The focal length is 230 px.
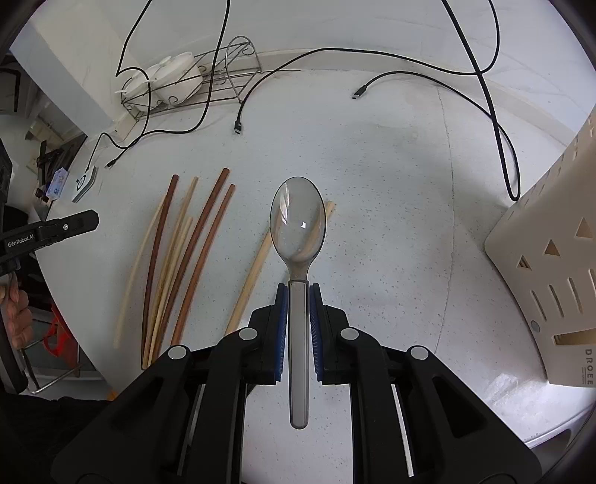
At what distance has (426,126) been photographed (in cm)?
22.5

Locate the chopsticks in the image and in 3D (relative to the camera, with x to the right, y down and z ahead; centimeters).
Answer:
(195, 234), at (-10.8, -0.1, 22.9)

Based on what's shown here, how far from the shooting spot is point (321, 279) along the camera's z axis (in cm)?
19.0

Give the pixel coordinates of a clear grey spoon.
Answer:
(298, 220)

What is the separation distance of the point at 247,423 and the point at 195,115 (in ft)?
1.417

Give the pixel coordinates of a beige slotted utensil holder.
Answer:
(551, 268)

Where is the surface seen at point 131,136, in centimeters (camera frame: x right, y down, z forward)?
(-36.1, -21.8, 37.1)

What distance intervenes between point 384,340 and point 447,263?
88 mm

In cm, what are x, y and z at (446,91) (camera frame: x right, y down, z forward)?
(23.1, -22.2, 24.2)

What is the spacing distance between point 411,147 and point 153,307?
1.104 feet

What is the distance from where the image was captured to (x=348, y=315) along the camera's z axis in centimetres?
17.5

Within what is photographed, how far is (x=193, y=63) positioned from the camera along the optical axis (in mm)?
290

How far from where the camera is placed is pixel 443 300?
0.160m

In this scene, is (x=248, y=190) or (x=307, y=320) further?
(x=248, y=190)

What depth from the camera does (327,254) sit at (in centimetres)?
19.7

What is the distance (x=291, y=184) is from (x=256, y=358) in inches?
3.79

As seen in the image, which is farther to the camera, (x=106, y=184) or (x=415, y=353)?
(x=106, y=184)

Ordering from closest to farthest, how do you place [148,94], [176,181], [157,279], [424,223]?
1. [424,223]
2. [157,279]
3. [176,181]
4. [148,94]

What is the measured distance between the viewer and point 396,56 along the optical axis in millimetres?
237

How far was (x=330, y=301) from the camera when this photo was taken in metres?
0.182
